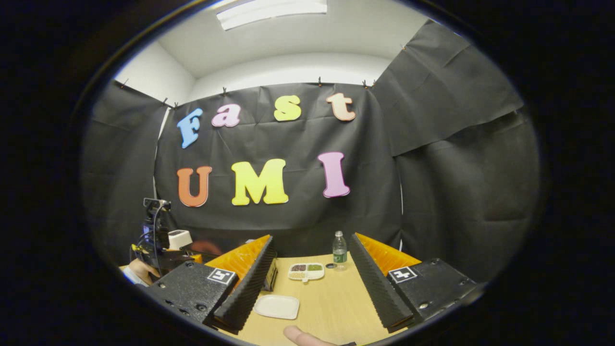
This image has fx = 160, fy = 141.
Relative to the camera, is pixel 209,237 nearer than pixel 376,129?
Yes

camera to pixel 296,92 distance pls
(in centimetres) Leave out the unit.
107.5

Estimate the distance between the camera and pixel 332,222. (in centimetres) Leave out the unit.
87.3

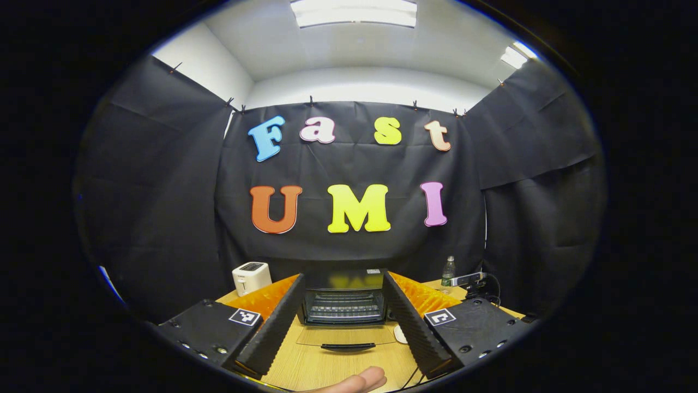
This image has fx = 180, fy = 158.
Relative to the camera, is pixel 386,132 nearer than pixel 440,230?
No

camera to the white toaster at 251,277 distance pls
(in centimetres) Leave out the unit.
54.3

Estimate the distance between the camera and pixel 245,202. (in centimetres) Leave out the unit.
86.7

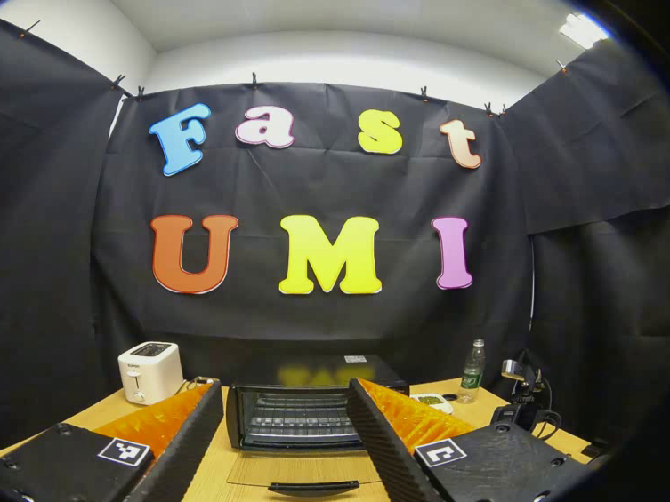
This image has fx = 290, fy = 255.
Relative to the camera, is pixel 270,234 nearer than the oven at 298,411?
No

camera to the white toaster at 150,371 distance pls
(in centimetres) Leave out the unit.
49.6

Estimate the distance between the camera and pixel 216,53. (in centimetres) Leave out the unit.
112.4

